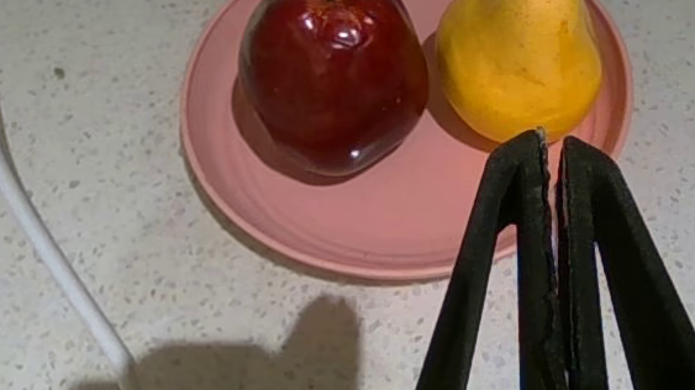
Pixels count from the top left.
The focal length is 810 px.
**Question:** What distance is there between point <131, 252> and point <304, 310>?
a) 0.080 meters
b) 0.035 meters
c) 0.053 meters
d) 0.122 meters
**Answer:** a

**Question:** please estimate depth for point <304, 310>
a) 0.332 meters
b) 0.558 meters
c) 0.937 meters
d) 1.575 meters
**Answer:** a

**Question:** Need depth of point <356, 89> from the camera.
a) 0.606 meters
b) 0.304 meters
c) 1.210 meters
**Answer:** b

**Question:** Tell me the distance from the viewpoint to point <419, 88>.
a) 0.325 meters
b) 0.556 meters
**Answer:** a

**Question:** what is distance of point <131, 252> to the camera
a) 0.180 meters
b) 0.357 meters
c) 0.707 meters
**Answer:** b

